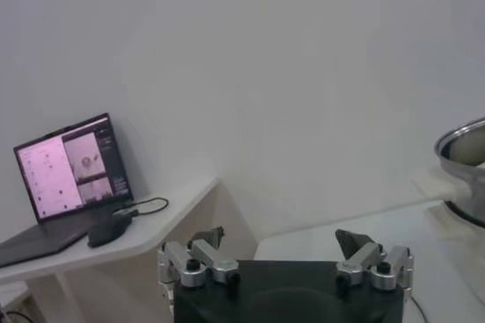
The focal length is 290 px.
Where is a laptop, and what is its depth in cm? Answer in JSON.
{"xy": [69, 161], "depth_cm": 80.2}
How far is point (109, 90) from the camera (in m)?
0.772
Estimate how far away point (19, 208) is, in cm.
91.7
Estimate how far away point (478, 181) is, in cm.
30.7
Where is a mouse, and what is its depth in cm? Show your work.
Pixel: (111, 228)
Opposite edges: (89, 239), (132, 218)
Apparent span = sqrt((132 - 89)^2 + (239 - 218)^2) = 48 px
Actual span ≈ 8.9 cm
Depth = focal length * actual span / apparent span = 290 * 8.9 / 48 = 53.8 cm
